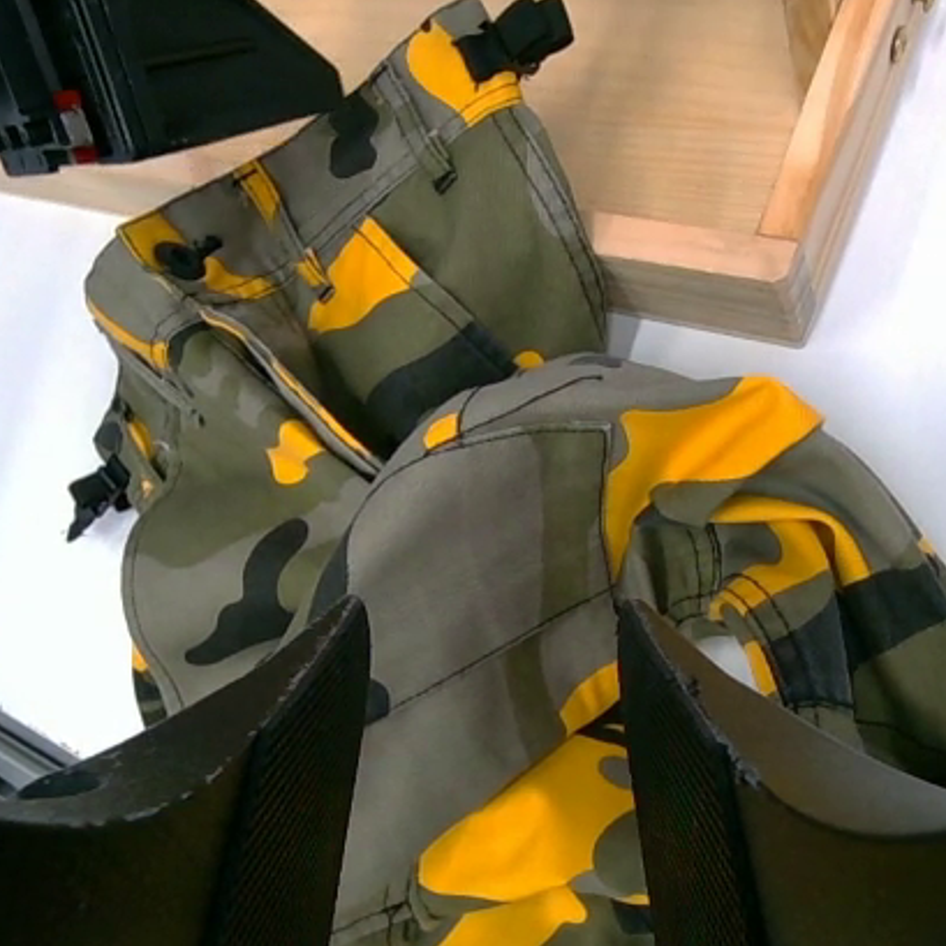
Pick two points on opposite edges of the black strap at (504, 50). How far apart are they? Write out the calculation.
Actual size ≈ 3.8 cm
Opposite edges: (471, 72), (566, 10)
Size in pixels = √((566 − 471)² + (72 − 10)²) = 113 px
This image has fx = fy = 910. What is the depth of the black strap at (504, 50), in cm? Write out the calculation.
Distance from the camera = focal length × actual size ÷ size in pixels = 910 × 3.8 ÷ 113 = 30.6 cm
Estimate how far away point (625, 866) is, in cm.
26.2
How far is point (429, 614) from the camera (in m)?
0.255
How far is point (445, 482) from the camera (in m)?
0.247
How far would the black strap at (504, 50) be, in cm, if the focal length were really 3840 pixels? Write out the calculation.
Distance from the camera = focal length × actual size ÷ size in pixels = 3840 × 3.8 ÷ 113 = 129.1 cm
